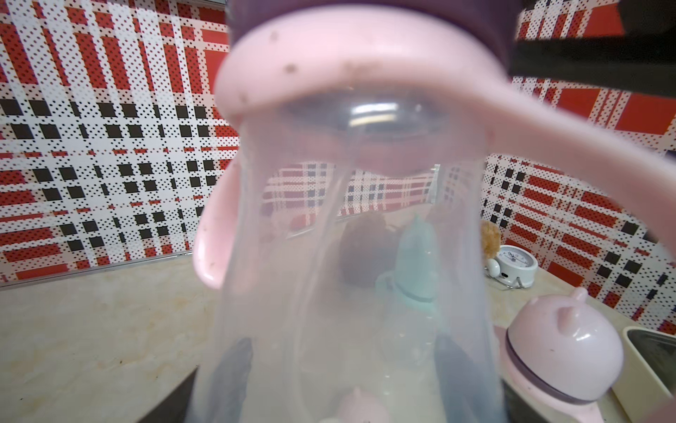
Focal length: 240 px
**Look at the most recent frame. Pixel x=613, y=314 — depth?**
0.447 metres

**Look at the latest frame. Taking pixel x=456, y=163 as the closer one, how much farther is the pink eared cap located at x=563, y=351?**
0.099 metres

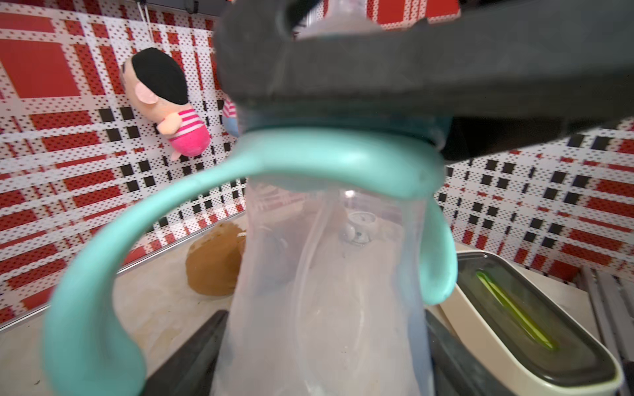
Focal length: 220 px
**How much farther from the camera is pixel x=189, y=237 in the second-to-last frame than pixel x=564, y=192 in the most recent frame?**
0.120 metres

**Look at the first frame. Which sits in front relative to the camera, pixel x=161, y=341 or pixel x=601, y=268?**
pixel x=161, y=341

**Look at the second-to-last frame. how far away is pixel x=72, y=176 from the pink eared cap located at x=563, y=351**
0.715 metres

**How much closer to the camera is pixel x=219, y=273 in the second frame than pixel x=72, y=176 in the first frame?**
0.062 metres

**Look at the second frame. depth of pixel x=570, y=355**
0.251 metres

